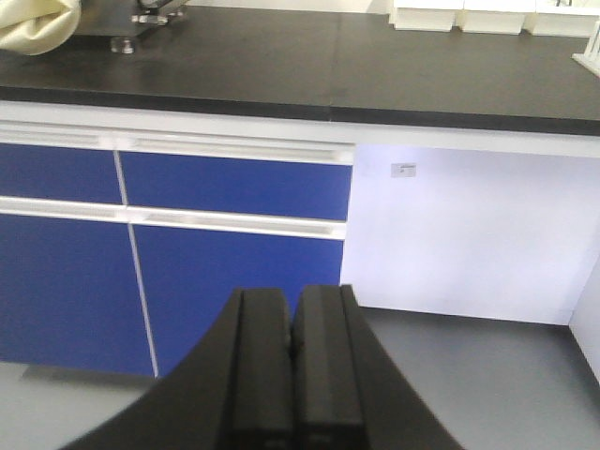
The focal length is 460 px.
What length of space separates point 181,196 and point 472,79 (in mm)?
534

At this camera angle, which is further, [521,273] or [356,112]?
[521,273]

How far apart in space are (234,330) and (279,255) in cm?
73.5

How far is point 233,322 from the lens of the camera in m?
0.097

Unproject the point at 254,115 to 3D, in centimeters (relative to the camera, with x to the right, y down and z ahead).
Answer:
(-5.3, -13.3, 69.0)

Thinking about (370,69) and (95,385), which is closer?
(370,69)

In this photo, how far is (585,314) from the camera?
1155 mm

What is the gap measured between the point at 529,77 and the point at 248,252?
581 mm

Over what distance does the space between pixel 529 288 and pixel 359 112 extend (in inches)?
32.50

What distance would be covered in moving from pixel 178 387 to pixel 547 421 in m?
1.202

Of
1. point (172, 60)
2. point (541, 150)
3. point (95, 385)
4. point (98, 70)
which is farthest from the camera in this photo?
point (95, 385)

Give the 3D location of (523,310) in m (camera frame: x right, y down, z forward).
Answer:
(0.620, 0.281, 1.247)

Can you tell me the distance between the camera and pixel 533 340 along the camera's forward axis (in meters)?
1.222

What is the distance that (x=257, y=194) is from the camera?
770 mm

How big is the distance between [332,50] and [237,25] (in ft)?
0.951

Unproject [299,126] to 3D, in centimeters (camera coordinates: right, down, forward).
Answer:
(1.4, -11.8, 69.1)

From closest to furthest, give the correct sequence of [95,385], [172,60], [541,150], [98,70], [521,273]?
1. [541,150]
2. [98,70]
3. [172,60]
4. [95,385]
5. [521,273]

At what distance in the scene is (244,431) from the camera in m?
0.075

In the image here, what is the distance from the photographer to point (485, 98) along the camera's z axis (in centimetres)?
71.2

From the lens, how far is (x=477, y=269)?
1202mm

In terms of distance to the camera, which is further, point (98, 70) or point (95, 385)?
point (95, 385)

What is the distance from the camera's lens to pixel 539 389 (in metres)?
1.097

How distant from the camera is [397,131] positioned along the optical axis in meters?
0.676
